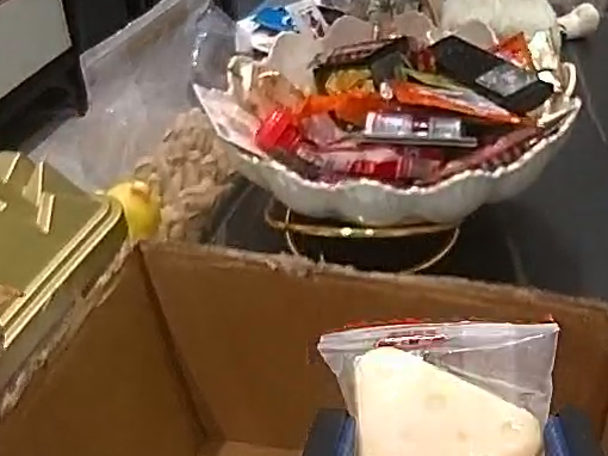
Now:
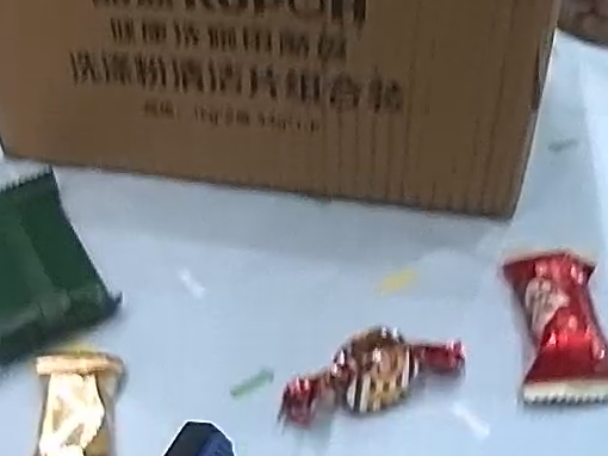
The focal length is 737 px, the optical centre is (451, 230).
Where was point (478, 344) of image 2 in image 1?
out of view
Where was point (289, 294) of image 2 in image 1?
out of view
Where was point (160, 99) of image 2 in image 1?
out of view
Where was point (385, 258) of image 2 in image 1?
out of view
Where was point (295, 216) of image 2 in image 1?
out of view
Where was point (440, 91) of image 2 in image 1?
out of view
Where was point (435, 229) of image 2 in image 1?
out of view
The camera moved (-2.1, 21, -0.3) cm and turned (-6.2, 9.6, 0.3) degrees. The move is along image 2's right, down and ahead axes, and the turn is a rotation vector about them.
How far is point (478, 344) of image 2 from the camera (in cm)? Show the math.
In image 1: out of view, so can't triangulate
Depth ~ 24.7 cm
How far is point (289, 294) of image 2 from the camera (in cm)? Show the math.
In image 1: out of view, so can't triangulate
Depth ~ 25.6 cm
